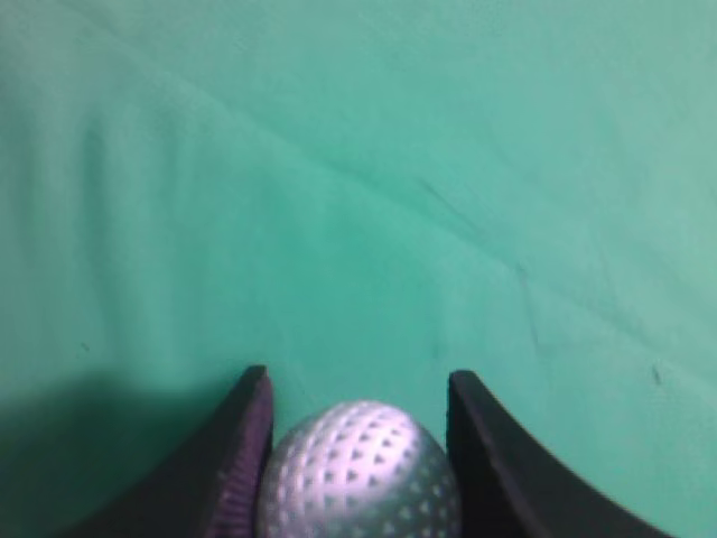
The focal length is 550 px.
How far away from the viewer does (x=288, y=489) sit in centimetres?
9.4

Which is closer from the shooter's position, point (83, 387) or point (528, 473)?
point (528, 473)

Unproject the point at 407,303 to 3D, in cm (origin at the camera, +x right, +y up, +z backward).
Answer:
(1.8, -2.1, -21.0)

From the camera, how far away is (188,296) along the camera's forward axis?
21.3 cm

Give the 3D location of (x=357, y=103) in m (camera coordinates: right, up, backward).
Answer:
(-0.001, 0.055, -0.209)

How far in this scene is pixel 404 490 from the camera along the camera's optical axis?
0.308ft

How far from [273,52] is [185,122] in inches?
1.70

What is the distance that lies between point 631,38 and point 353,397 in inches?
6.68

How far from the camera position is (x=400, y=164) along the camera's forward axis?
209 mm

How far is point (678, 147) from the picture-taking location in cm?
20.5

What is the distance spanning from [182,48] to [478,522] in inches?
7.55

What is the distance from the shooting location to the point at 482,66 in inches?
8.17

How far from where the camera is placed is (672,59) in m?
0.204

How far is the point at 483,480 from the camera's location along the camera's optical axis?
86 mm

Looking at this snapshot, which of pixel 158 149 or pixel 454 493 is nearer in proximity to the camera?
pixel 454 493

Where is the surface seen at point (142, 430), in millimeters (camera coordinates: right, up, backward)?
(-85, -71, -215)

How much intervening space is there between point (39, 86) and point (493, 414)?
0.207 m

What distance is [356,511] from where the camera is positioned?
0.091 metres

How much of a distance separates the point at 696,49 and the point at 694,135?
0.031 metres

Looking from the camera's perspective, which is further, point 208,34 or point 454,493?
point 208,34
